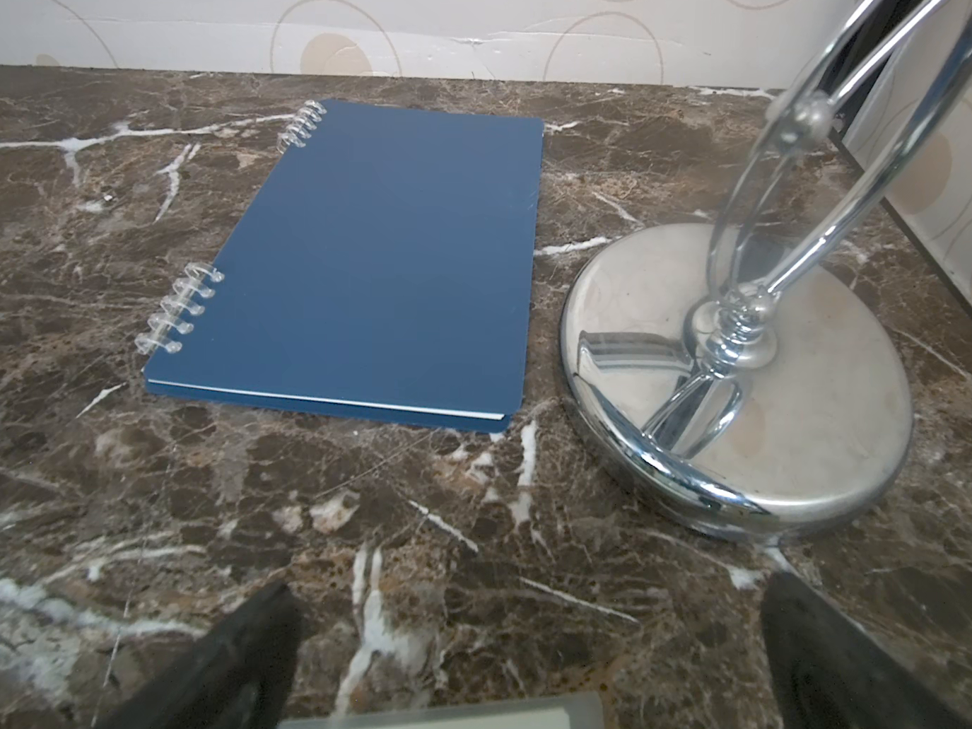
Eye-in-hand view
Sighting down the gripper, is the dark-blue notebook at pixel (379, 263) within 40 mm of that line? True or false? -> false
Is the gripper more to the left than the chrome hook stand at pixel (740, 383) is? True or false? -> true
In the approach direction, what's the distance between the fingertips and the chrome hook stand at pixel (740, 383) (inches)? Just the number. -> 3.7
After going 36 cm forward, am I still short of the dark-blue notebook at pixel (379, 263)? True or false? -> false
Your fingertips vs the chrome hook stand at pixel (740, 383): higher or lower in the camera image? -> lower
